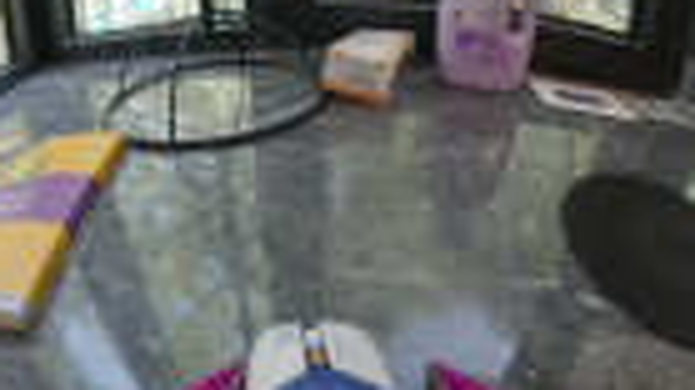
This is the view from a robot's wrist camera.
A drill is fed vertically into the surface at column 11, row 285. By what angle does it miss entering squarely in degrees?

about 3 deg

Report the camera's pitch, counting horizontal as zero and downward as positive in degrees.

about 34 deg

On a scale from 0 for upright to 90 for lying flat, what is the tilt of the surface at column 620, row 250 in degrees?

about 90 deg

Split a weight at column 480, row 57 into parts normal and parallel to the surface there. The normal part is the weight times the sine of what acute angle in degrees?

about 1 deg

